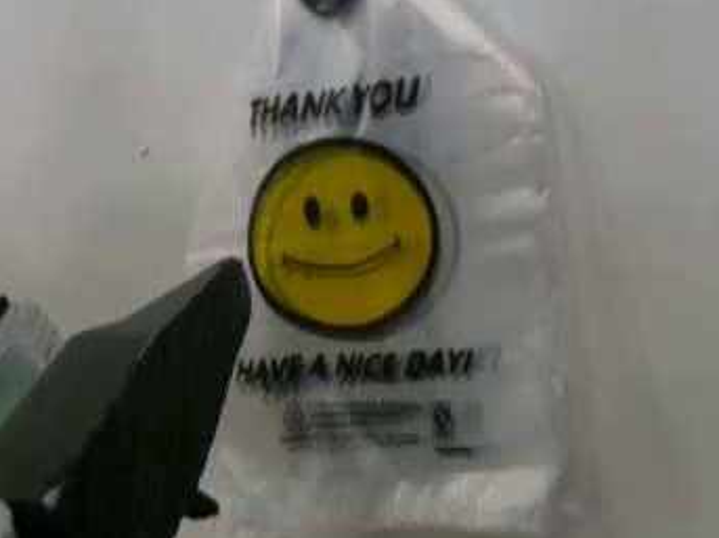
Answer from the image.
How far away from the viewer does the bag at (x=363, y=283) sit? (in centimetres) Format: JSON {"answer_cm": 54.4}
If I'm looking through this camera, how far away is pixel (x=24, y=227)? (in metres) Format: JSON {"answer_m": 0.794}
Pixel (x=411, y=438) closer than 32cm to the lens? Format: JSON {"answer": false}
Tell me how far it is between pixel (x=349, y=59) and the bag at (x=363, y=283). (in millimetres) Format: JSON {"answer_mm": 131}
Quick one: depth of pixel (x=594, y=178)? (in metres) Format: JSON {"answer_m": 0.489}
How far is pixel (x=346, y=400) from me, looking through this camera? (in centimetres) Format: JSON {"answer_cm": 56.4}
